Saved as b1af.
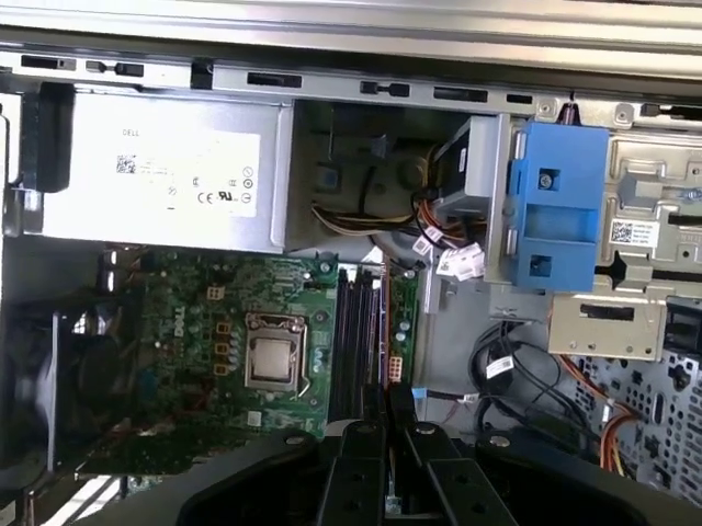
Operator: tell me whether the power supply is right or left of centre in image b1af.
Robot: Left
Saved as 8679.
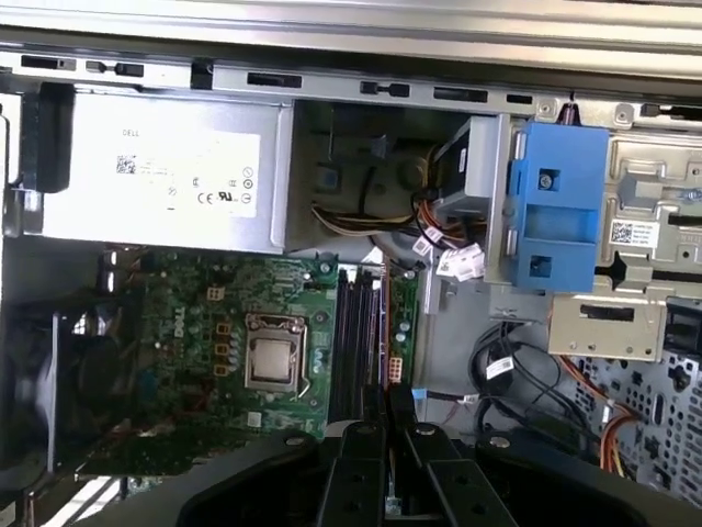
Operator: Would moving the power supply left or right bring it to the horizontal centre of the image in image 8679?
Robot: Right
